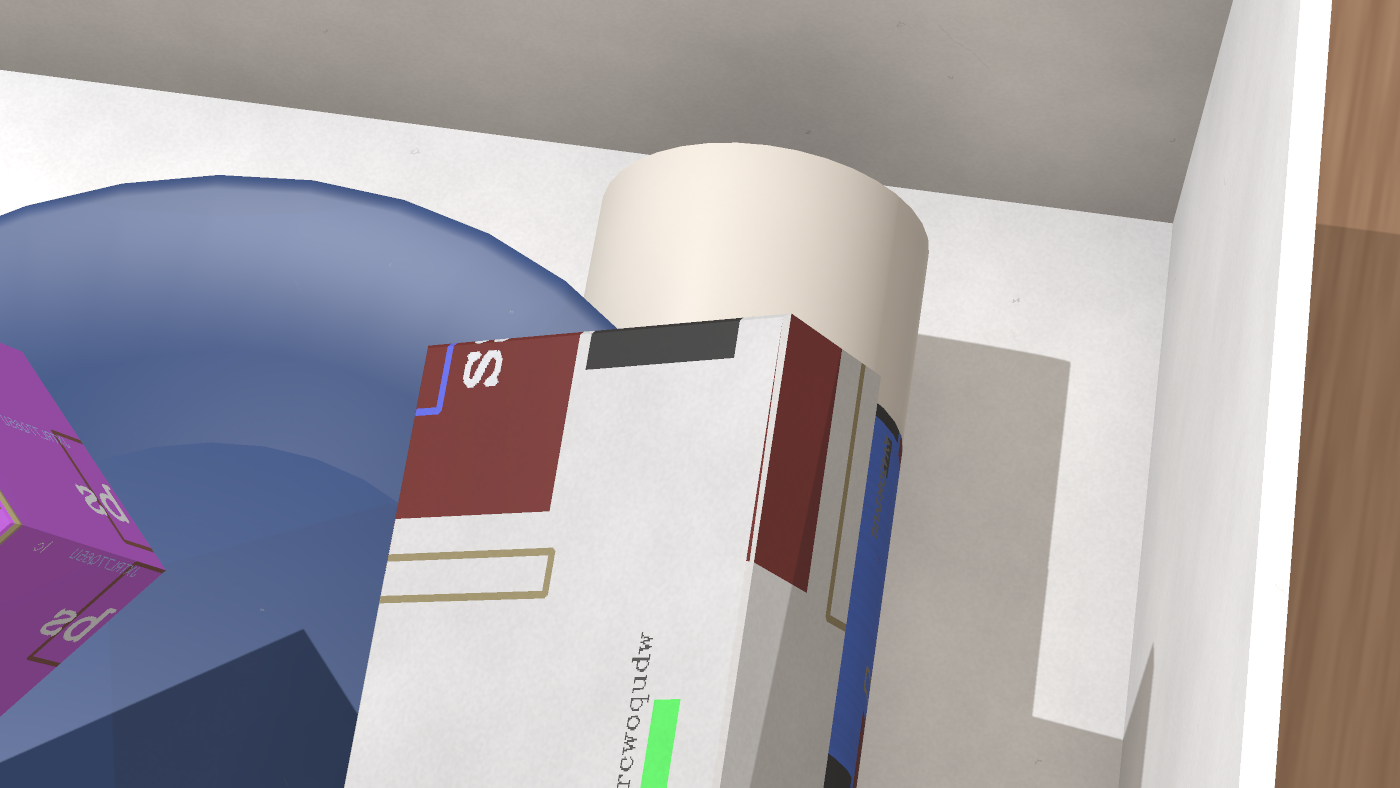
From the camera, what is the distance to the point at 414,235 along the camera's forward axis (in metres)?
0.535

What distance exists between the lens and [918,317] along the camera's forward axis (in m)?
0.559

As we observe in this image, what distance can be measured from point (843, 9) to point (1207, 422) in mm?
118

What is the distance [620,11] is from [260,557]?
121 millimetres

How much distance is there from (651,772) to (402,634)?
0.054 meters

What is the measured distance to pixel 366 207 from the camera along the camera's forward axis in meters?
0.538

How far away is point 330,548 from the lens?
0.526m

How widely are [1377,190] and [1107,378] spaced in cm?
7.0

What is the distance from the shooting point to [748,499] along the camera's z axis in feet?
1.468

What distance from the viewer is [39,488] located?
1.423ft

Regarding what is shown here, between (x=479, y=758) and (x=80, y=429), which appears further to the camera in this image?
(x=80, y=429)

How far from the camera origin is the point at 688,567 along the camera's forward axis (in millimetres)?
449

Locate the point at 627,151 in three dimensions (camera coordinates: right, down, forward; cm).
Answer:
(-1.4, -4.7, 61.3)

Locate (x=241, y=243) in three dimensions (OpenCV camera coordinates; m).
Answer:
(-0.079, -0.026, 0.543)

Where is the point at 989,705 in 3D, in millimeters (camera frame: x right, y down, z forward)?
(52, 56, 562)

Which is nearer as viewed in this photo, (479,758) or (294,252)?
(479,758)

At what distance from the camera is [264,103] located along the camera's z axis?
0.618 metres

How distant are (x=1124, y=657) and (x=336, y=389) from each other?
149mm

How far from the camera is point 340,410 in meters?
0.536

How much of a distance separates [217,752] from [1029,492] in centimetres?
16.1
